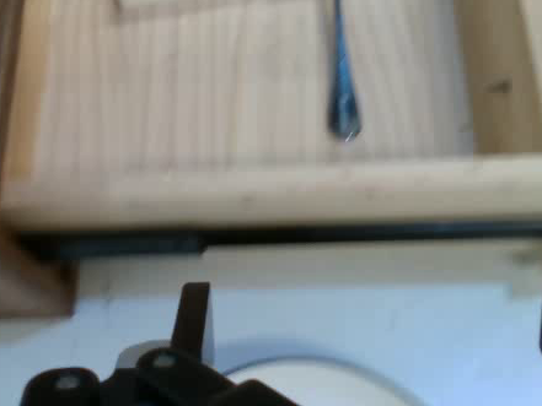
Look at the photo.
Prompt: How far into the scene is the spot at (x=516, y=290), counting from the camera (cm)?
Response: 44.3 cm from the camera.

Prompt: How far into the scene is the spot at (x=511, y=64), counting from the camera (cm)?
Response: 41.0 cm from the camera.

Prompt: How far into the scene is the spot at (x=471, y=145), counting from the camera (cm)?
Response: 46.0 cm from the camera.

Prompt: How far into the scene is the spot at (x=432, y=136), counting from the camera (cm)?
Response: 46.2 cm from the camera.

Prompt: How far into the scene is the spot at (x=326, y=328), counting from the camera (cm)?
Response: 44.3 cm from the camera.

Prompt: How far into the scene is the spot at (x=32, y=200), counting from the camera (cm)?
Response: 36.1 cm from the camera.

